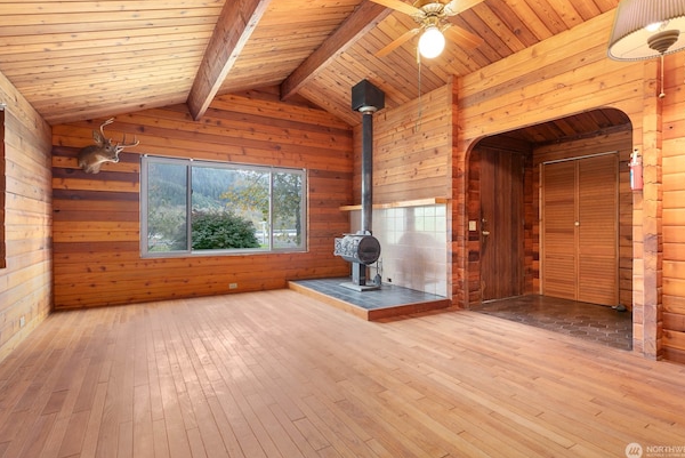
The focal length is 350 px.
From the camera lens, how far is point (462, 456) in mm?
1691

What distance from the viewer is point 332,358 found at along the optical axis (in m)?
2.94

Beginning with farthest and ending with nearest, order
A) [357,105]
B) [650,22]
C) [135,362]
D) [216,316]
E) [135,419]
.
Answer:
[357,105]
[216,316]
[135,362]
[135,419]
[650,22]

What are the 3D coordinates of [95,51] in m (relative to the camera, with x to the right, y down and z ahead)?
(-2.12, -1.52, 3.05)

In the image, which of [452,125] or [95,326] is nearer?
[95,326]

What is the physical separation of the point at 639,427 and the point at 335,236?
5.19m

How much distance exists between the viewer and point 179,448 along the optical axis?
177cm

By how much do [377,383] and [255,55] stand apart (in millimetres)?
4073

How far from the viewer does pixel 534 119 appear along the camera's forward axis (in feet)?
12.5

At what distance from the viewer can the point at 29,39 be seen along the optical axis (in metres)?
2.61

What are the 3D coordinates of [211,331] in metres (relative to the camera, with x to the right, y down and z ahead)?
(-1.36, 1.07, 3.71)

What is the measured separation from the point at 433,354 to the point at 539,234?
369 centimetres

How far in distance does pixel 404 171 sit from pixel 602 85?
9.05ft

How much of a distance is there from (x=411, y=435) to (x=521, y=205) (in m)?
4.68

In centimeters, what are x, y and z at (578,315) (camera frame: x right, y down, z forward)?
(285, 105, 426)

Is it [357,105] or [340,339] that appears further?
[357,105]

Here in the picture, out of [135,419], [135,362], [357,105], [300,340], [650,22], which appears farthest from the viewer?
[357,105]

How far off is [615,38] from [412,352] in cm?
253

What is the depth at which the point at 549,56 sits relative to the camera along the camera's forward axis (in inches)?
143

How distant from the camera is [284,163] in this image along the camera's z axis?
20.3 feet

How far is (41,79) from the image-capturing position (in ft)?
10.8

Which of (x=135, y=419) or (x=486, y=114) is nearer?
(x=135, y=419)

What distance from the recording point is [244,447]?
1781 millimetres
